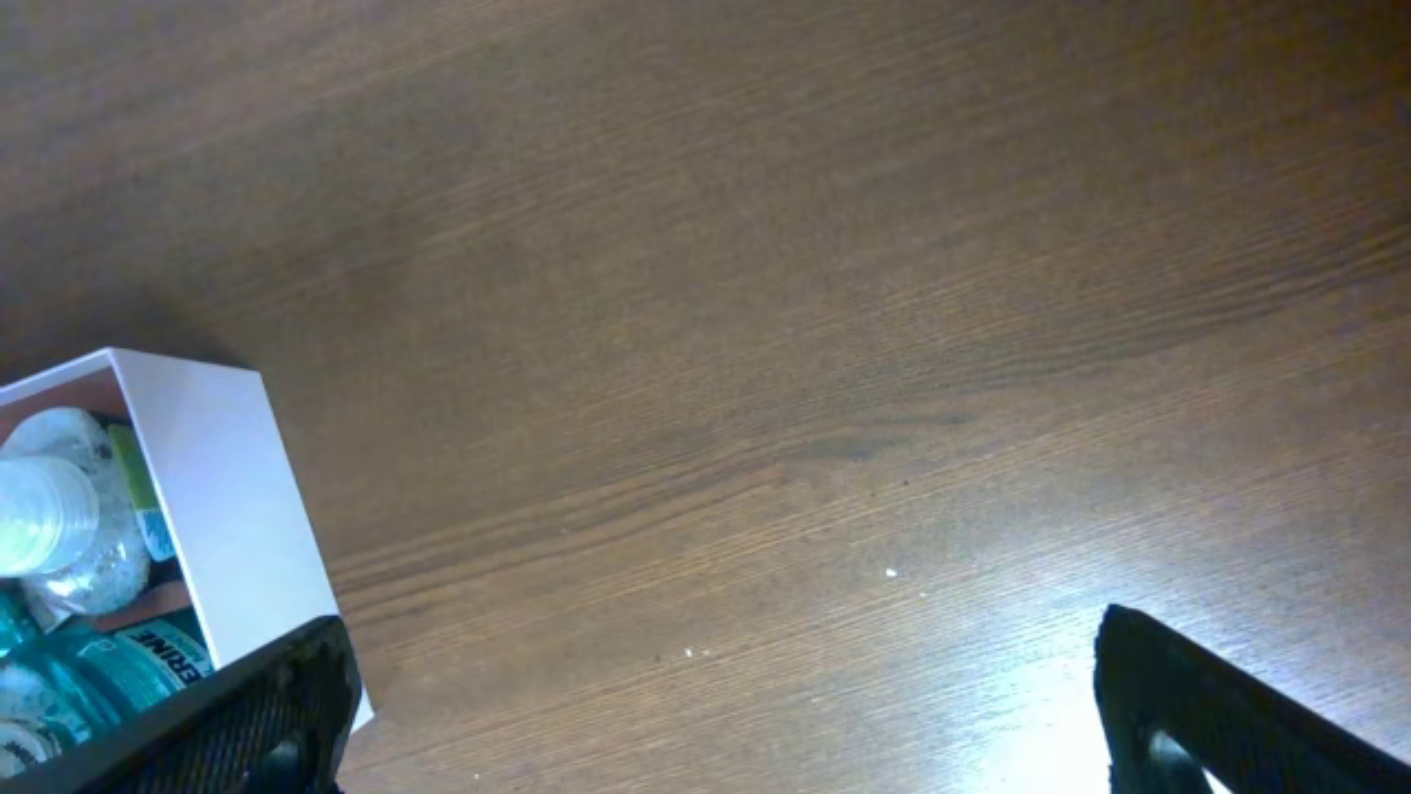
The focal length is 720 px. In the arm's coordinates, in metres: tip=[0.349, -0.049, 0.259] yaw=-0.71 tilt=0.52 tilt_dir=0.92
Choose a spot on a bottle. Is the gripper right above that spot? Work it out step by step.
Bottle: pixel (76, 550)
Spot straight below the gripper: (718, 514)
Offset right in the picture ~ -0.231 m
Offset up in the picture ~ -0.009 m
Picture right, in the arm's axes = (cos(yaw), sin(yaw)) = (cos(-0.71), sin(-0.71)) = (0.758, -0.652)
Picture up, in the arm's axes = (-sin(yaw), cos(yaw)) = (0.652, 0.758)
Move = offset right * picture right + offset up * picture up = -0.231 * (0.758, -0.652) + (-0.009) * (0.652, 0.758) = (-0.181, 0.144) m
New position = tip + move = (0.349, -0.049) + (-0.181, 0.144) = (0.168, 0.095) m
Distance to move = sqrt((-0.181)**2 + 0.144**2) = 0.231 m
Lined up (within 0.02 m)? 0.231 >= 0.02, so no
